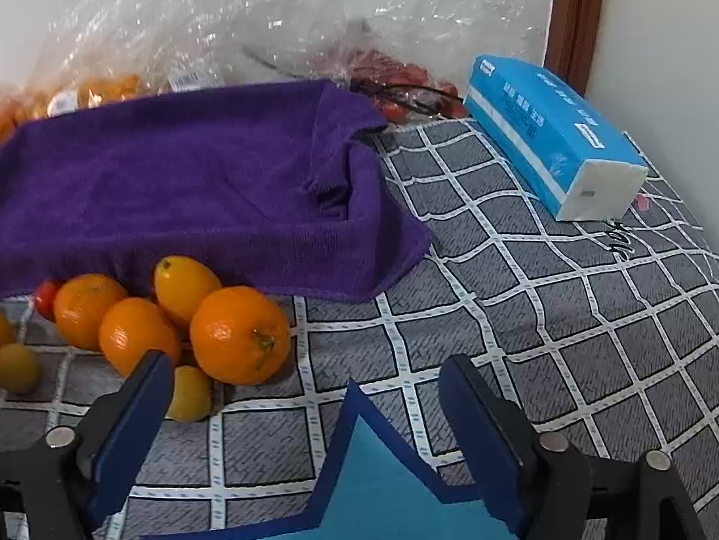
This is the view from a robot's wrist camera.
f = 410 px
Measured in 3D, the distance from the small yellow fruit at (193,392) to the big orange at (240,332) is 3.4 centimeters.
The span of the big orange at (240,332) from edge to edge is 4.2 centimeters.
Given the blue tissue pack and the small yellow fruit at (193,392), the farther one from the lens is the blue tissue pack.
